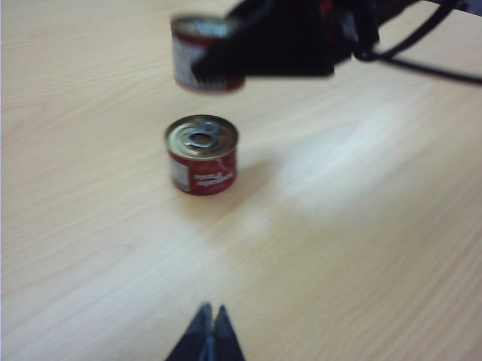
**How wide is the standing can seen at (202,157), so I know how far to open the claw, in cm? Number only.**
4.8

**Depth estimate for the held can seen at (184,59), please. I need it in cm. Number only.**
22.6

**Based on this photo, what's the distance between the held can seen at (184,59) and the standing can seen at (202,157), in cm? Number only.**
6.6

